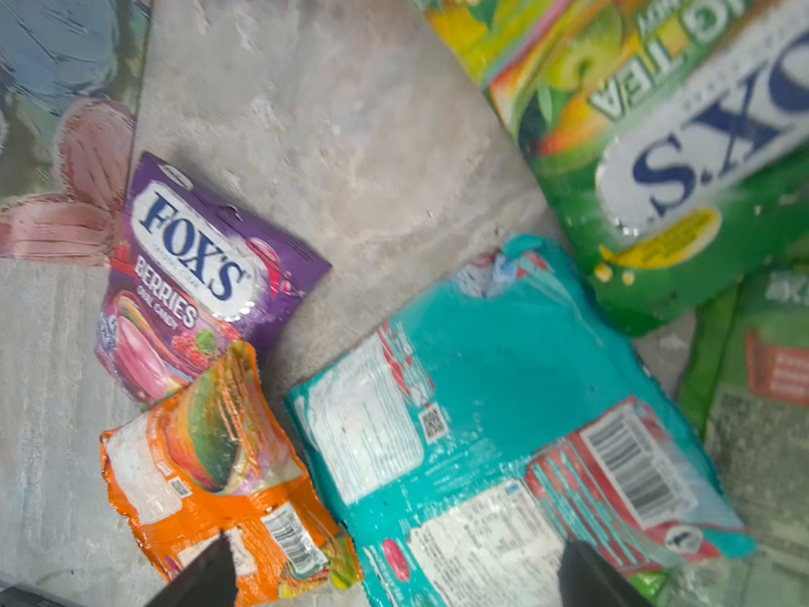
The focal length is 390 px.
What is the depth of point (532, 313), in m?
0.138
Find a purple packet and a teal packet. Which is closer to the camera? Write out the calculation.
Purple packet: at (210, 277), depth ≈ 20.4 cm
Teal packet: at (492, 430), depth ≈ 14.0 cm
Depths: 14.0 < 20.4
Closer: teal packet
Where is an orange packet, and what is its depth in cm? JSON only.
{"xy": [206, 471], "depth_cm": 18.9}
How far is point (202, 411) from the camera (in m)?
0.188
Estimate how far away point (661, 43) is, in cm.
11.6
